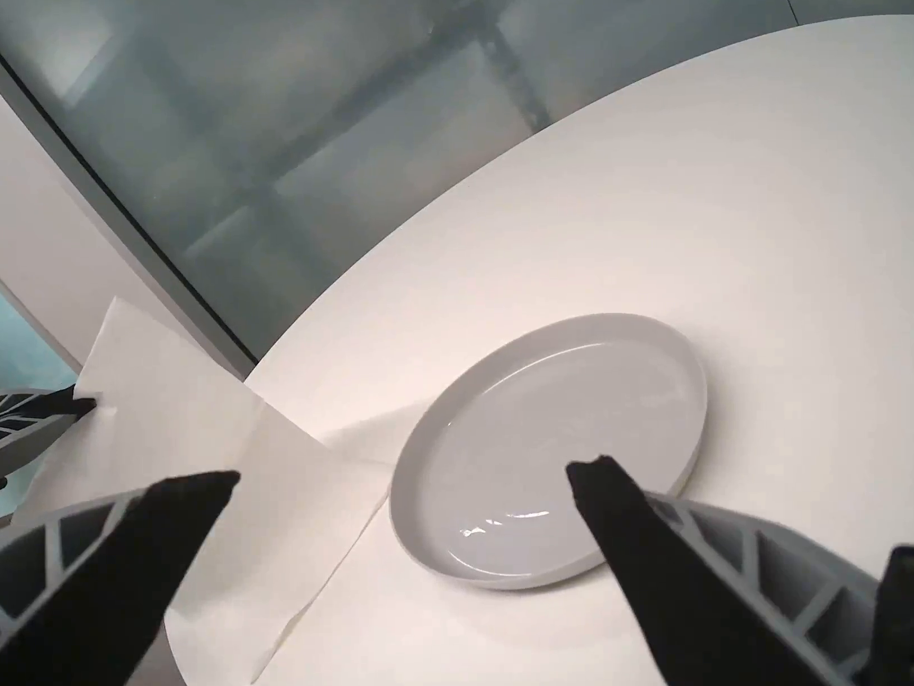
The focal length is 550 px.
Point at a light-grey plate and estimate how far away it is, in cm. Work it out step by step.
Position in the image: (482, 508)
Endpoints: (425, 566), (677, 332)
Span in the image = sqrt((677 - 425)**2 + (566 - 332)**2) = 344 px
Real span ~ 18.0 cm
Distance from the camera = focal length * real span / span in the image = 550 * 18.0 / 344 = 28.8 cm
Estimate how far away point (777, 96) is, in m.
0.47
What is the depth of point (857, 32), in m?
0.46
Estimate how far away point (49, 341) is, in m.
1.53
